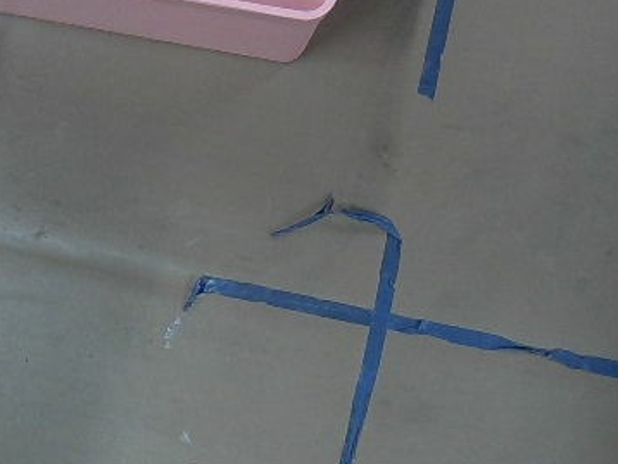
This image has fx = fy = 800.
The spot at pixel column 195, row 256 to the spot at pixel column 558, row 149, how far (mm)? Answer in a sentence. -> Taking depth into account, the spot at pixel column 195, row 256 and the spot at pixel column 558, row 149 are 223 millimetres apart.
Could you estimate how far the spot at pixel column 401, row 282 is from the camera (mm)? Answer in a sentence. -> By my estimate, the spot at pixel column 401, row 282 is 476 millimetres from the camera.
Please tell me the depth of the spot at pixel column 463, row 295 as seen from the camera. (in mm) Answer in a sentence. -> The spot at pixel column 463, row 295 appears at a camera distance of 478 millimetres.
What's the depth to the spot at pixel column 209, row 392 (mm)? Answer in a sentence. -> From where the picture was taken, the spot at pixel column 209, row 392 is about 463 millimetres away.
Say the depth of the spot at pixel column 558, row 149. (in mm) Answer in a sentence. -> The estimated depth of the spot at pixel column 558, row 149 from the camera is 489 millimetres.
Using depth, how far is the spot at pixel column 463, row 295 from the spot at pixel column 408, row 364 (mm)? Answer in a sentence. -> The actual distance between the spot at pixel column 463, row 295 and the spot at pixel column 408, row 364 is close to 52 millimetres.
What distance separates the spot at pixel column 209, row 392 from the spot at pixel column 401, row 282 (mm)? Answer in a sentence. -> In the real scene, the spot at pixel column 209, row 392 and the spot at pixel column 401, row 282 are separated by 131 millimetres, point to point.
